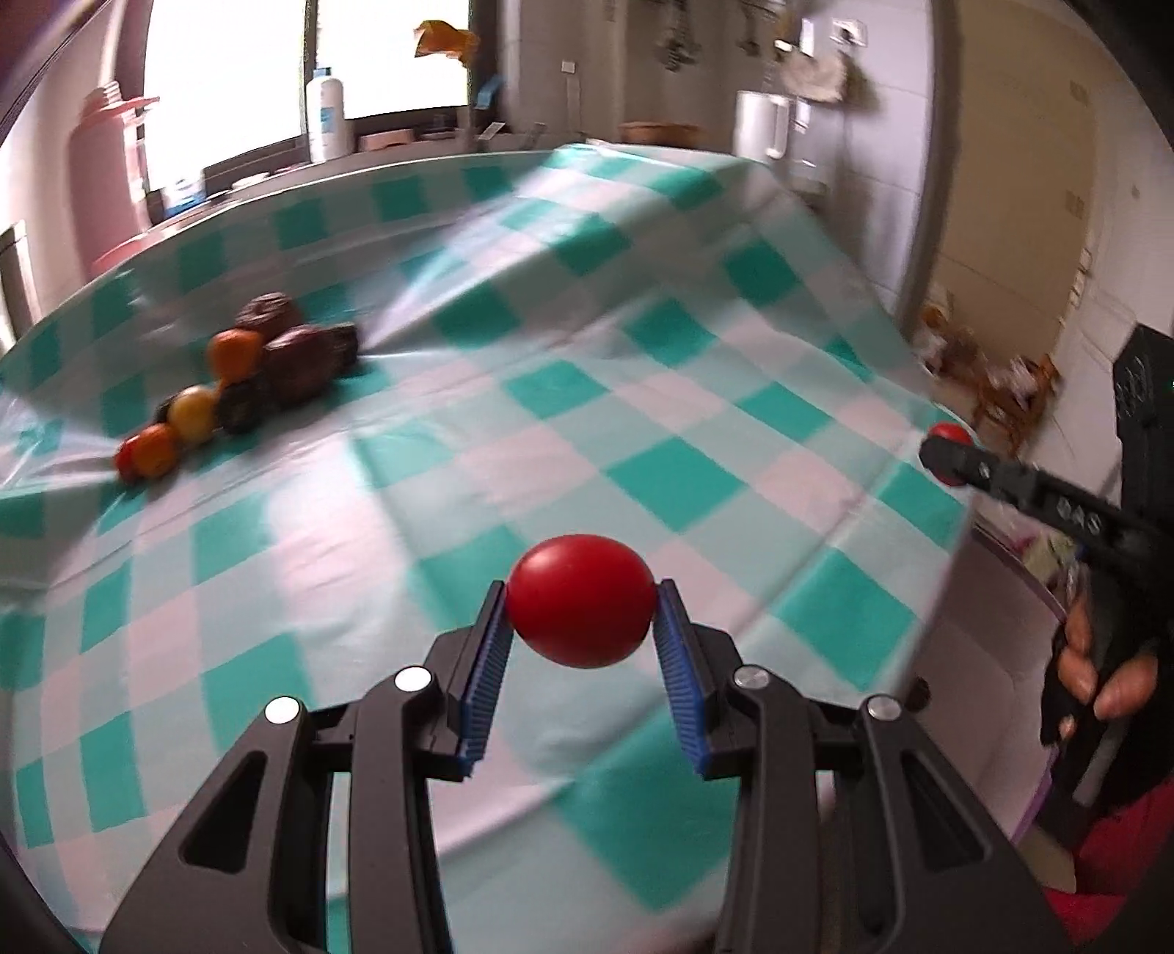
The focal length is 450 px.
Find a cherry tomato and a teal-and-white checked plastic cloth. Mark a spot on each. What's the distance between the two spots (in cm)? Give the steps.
Cherry tomato: pixel (580, 594), depth: about 9.9 cm
Teal-and-white checked plastic cloth: pixel (633, 346), depth: about 33.7 cm
Difference in the image plane: about 13.6 cm
Depth difference = 33.7 - 9.9 = 23.8 cm
Straight-line distance = sqrt(difference in the image plane^2 + depth difference^2) = sqrt(13.6^2 + 23.8^2) = 27.4 cm
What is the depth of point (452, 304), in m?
0.35
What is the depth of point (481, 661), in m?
0.08
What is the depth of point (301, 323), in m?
0.31
